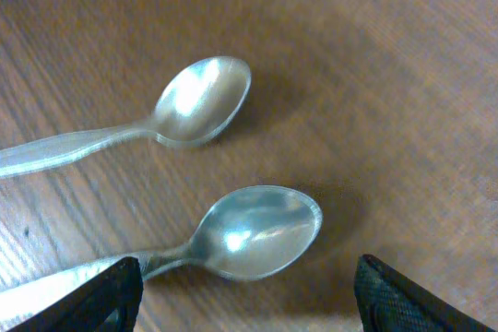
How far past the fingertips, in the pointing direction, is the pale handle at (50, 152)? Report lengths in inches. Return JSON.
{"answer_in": 1.2}

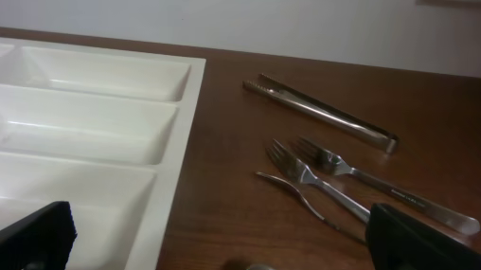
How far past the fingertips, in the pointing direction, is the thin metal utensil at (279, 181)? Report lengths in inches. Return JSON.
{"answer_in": 7.4}

